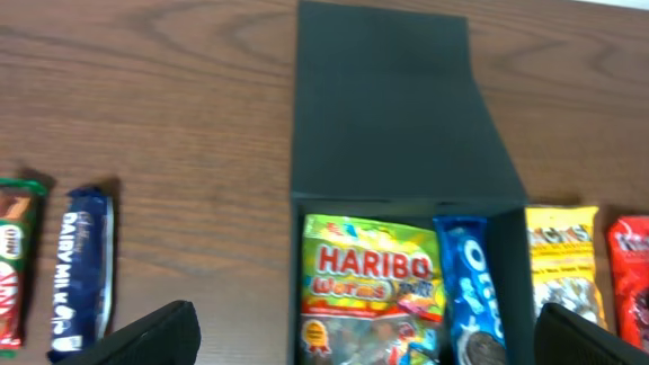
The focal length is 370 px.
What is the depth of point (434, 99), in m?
0.379
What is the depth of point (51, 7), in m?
0.358
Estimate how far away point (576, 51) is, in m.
0.458
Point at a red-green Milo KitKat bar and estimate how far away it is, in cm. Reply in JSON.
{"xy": [20, 192], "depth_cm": 29.9}
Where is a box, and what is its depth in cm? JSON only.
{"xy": [401, 161], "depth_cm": 31.7}
